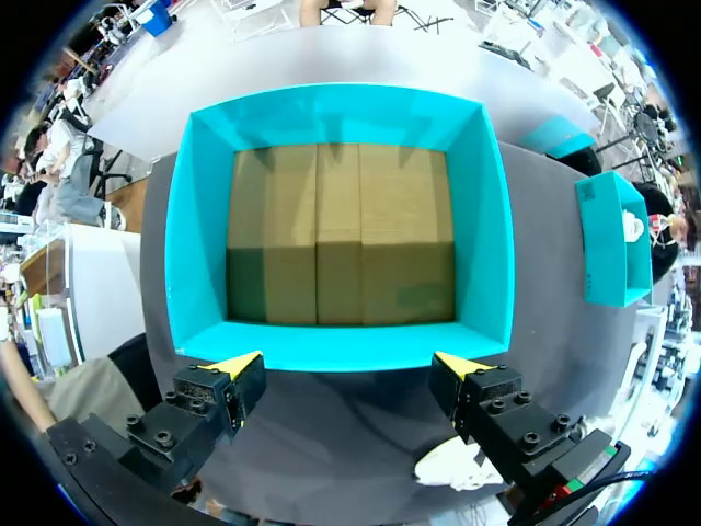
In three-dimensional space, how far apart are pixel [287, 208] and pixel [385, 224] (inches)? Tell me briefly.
Estimated: 5.7 inches.
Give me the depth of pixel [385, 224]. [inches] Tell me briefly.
Estimated at 13.0 inches.
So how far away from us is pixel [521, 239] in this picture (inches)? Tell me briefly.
Roughly 13.4 inches.
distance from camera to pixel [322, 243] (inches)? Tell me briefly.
13.0 inches, roughly.
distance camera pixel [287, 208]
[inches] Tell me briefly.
It's 12.9 inches away.
